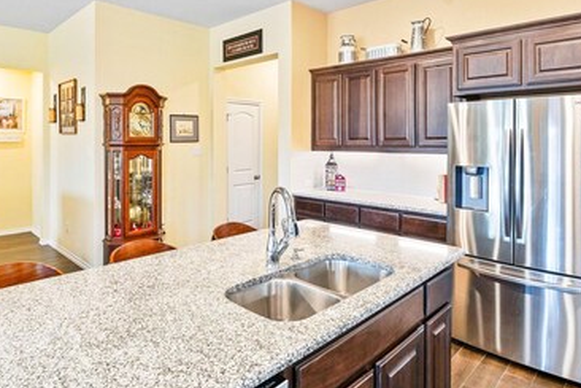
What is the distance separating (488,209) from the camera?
9.17 feet

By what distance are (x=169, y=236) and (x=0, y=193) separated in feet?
10.7

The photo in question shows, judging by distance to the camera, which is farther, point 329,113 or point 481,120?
point 329,113

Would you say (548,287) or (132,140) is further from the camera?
(132,140)

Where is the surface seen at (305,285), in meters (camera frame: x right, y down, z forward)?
(0.06, 0.37, 1.79)

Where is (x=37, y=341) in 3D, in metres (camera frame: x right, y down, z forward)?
(-0.70, 0.40, 1.17)

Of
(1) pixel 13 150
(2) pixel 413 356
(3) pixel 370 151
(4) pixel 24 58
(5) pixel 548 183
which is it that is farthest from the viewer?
(1) pixel 13 150

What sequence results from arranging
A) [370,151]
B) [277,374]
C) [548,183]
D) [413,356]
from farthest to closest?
[370,151]
[548,183]
[413,356]
[277,374]

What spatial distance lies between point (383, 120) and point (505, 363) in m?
2.08

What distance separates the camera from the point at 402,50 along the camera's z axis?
3.74 metres

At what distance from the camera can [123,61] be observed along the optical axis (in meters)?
4.25

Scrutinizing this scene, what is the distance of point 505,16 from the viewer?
3225mm

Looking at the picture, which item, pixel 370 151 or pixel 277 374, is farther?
pixel 370 151

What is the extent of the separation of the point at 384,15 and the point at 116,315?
3752 mm

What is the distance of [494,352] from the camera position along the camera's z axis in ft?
9.49

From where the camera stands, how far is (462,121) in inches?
113

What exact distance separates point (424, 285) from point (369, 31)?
3118 millimetres

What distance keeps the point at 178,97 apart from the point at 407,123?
2752 mm

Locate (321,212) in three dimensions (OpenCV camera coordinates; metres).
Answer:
(0.29, 0.15, 4.00)

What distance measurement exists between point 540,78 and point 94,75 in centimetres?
401

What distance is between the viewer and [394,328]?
5.29ft

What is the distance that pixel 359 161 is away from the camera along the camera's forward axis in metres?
4.32

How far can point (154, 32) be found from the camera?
4.48 m
